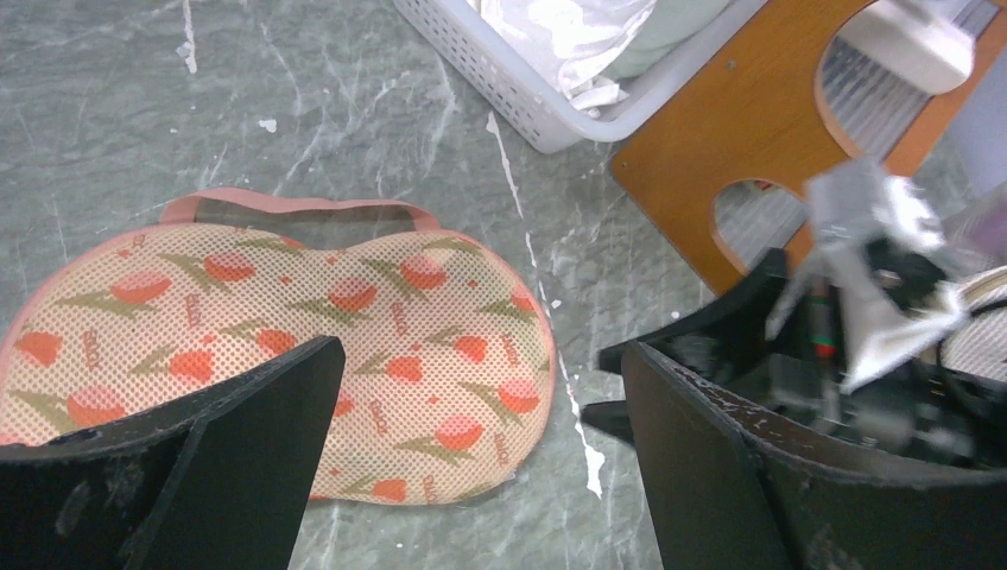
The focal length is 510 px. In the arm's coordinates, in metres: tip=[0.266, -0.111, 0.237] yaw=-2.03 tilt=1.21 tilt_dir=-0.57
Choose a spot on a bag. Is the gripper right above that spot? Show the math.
Bag: pixel (190, 297)
Where the gripper would land: (404, 402)
Offset right in the image ≈ -0.127 m
Offset up in the image ≈ 0.052 m
Image right, in the arm's axes = (cos(yaw), sin(yaw)) = (cos(-2.03), sin(-2.03)) = (-0.443, -0.896)
Image up, in the arm's axes = (-sin(yaw), cos(yaw)) = (0.896, -0.443)
Move = offset right · image right + offset up · image up = -0.127 · (-0.443, -0.896) + 0.052 · (0.896, -0.443) = (0.103, 0.091) m
Target = tip + move = (0.266, -0.111) + (0.103, 0.091) = (0.369, -0.020) m
Length of the move = √(0.103² + 0.091²) = 0.137 m
Lined up (within 0.02 m)? 0.137 ≥ 0.02, so no
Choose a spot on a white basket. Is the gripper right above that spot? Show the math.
White basket: pixel (609, 127)
Where the gripper would land: (404, 402)
Offset right in the image ≈ 0.116 m
Offset up in the image ≈ 0.178 m
Image right, in the arm's axes = (cos(yaw), sin(yaw)) = (cos(-2.03), sin(-2.03)) = (-0.443, -0.896)
Image up, in the arm's axes = (-sin(yaw), cos(yaw)) = (0.896, -0.443)
Move = offset right · image right + offset up · image up = 0.116 · (-0.443, -0.896) + 0.178 · (0.896, -0.443) = (0.108, -0.183) m
Target = tip + move = (0.266, -0.111) + (0.108, -0.183) = (0.374, -0.294) m
Length of the move = √(0.108² + (-0.183)²) = 0.212 m
Lined up (within 0.02 m)? 0.212 ≥ 0.02, so no
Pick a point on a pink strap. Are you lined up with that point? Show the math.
Pink strap: pixel (179, 210)
Where the gripper would land: (404, 402)
Offset right in the image ≈ -0.157 m
Offset up in the image ≈ 0.124 m
Image right, in the arm's axes = (cos(yaw), sin(yaw)) = (cos(-2.03), sin(-2.03)) = (-0.443, -0.896)
Image up, in the arm's axes = (-sin(yaw), cos(yaw)) = (0.896, -0.443)
Move = offset right · image right + offset up · image up = -0.157 · (-0.443, -0.896) + 0.124 · (0.896, -0.443) = (0.181, 0.086) m
Target = tip + move = (0.266, -0.111) + (0.181, 0.086) = (0.447, -0.025) m
Length of the move = √(0.181² + 0.086²) = 0.200 m
Lined up (within 0.02 m)? 0.200 ≥ 0.02, so no
